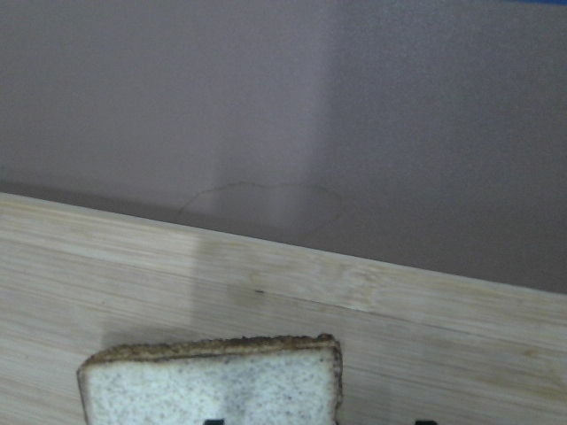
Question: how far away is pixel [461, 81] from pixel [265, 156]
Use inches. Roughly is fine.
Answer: Around 3 inches, point to point.

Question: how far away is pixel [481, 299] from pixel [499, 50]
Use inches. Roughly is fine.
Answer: Around 4 inches, point to point.

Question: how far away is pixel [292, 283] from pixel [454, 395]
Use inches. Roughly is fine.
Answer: Around 3 inches, point to point.

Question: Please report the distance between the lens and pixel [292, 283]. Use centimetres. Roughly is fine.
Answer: Maybe 17 centimetres.

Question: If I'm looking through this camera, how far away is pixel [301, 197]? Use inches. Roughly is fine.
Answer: It's 7 inches away.

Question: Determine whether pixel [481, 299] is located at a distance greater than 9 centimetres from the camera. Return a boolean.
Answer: True

